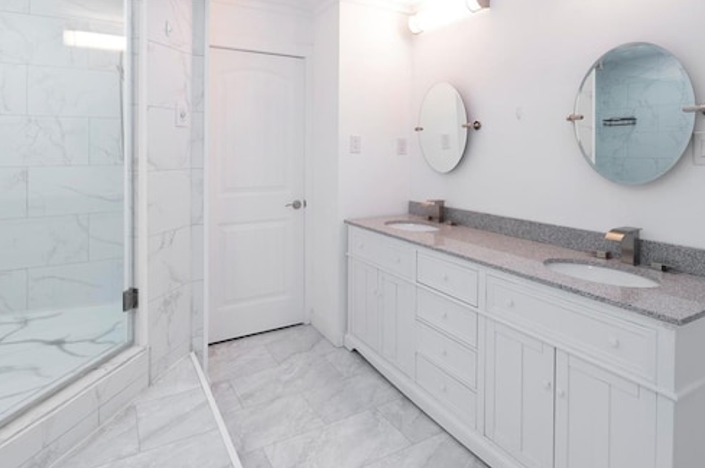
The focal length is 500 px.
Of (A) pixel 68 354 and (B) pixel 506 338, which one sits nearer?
(B) pixel 506 338

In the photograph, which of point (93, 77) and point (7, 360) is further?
point (93, 77)

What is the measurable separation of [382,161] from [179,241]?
4.55 ft

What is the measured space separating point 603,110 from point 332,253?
1.76 metres

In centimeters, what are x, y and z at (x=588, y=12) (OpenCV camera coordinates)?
(99, -92, 208)

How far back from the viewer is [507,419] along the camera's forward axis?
180 cm

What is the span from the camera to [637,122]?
185 centimetres

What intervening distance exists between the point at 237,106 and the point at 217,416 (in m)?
2.02

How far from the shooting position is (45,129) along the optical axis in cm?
282

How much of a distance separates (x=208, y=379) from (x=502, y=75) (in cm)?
224

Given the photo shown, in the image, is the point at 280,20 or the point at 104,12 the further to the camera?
the point at 280,20

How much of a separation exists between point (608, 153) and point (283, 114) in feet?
6.94

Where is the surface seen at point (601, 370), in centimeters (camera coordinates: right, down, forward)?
(74, 41, 143)

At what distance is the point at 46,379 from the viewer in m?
1.86

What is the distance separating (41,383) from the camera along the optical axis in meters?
1.83

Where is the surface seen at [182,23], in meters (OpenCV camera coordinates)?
(-0.82, -1.02, 2.49)

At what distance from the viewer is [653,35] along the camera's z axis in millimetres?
1829

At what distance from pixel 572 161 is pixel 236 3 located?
223cm

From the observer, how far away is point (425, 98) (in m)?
3.11

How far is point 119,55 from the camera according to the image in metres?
2.42

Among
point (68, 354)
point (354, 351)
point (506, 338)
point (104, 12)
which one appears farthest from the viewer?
point (354, 351)

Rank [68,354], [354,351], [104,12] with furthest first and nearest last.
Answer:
[354,351] > [104,12] > [68,354]

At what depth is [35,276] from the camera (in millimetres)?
2817
